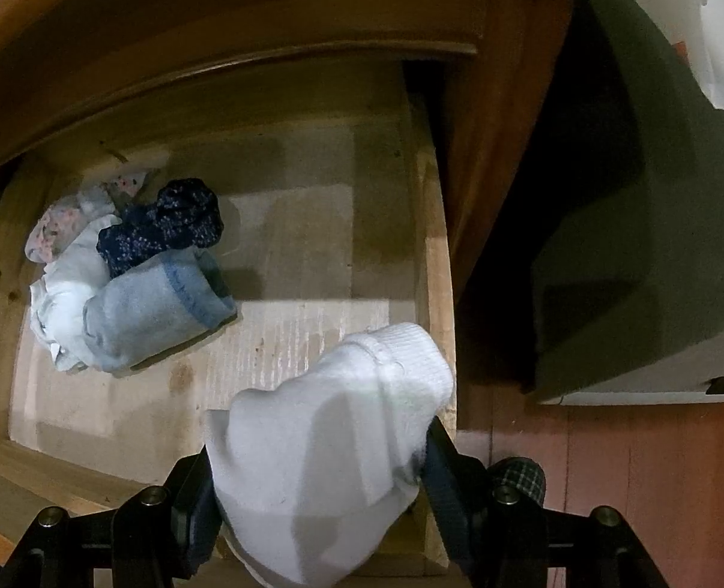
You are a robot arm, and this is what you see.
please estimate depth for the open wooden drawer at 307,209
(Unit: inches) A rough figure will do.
Looks like 10 in.
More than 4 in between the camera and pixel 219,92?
yep
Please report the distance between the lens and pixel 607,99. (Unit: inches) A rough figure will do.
Roughly 8 in from the viewpoint.
